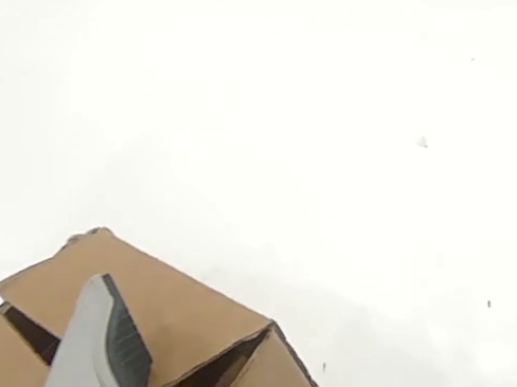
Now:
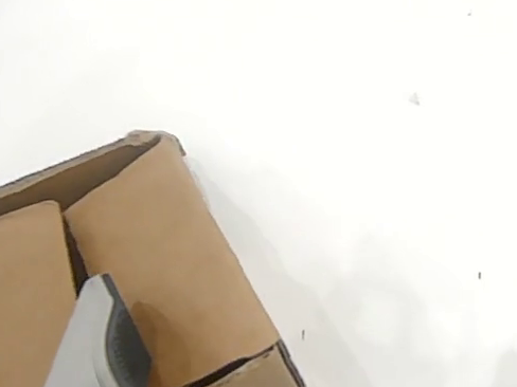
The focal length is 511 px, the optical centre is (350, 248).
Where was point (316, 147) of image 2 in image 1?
[334, 193]
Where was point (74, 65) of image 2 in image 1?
[117, 134]
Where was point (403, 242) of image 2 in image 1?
[417, 276]
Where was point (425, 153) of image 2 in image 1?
[436, 192]
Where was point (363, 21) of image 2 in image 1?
[375, 74]
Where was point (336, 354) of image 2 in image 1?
[357, 385]
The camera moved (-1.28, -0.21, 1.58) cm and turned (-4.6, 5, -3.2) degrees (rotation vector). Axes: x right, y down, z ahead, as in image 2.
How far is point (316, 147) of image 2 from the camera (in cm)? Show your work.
In image 1: (334, 193)
Lens distortion: small
Without the rotation = (334, 193) rotated by (4.6, -5, 3.2) degrees = (293, 148)
Disparity in x = 293 - 316 = -23 px
Pixels from centre = 293 - 350 = -57 px
Depth = (focal length * move right - pixels from centre * move ahead) / disparity = (511 * (-1.28) - (-57) * 1.58) / (-23) = (-654.08 - (-90.06)) / (-23) = -564.02 / (-23) = 24.5 cm
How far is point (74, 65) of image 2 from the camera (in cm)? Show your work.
In image 1: (117, 134)
Lens distortion: too large to triangulate
Depth ≈ 28.2 cm
